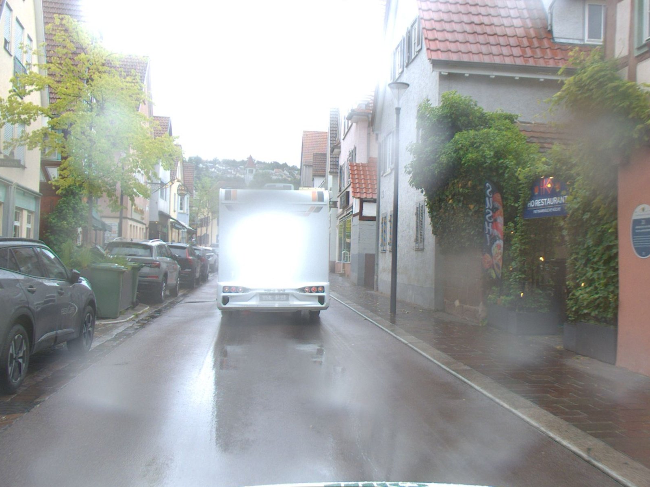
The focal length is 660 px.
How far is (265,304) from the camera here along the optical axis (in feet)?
41.8

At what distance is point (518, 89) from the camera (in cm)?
1633

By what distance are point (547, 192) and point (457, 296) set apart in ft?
14.0

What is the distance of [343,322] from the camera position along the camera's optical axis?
14030 mm

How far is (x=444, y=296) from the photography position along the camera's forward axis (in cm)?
1601

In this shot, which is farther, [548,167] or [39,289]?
[548,167]

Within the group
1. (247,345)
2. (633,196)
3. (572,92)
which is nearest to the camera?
(633,196)

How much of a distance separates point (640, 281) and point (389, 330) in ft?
16.6

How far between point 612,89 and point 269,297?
7212 mm

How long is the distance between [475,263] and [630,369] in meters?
5.55

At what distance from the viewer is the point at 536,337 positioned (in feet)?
37.1

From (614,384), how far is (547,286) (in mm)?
4452

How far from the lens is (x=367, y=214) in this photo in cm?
2804

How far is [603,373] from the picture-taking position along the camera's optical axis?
7.87m

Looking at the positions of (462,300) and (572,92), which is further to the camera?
(462,300)

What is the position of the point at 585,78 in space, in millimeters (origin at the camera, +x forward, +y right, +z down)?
(8505, 3420, -2066)

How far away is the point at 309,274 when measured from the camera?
1290cm

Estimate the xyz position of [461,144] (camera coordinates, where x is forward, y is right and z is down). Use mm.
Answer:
(12691, 2653, -1837)

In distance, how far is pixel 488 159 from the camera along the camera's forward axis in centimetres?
1243

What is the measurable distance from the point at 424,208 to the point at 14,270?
12227mm

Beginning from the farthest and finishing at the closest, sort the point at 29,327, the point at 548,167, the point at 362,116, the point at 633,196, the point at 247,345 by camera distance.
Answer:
1. the point at 362,116
2. the point at 247,345
3. the point at 548,167
4. the point at 633,196
5. the point at 29,327

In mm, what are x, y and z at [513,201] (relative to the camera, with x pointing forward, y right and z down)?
(12246, 3543, -751)

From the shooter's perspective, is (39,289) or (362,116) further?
(362,116)
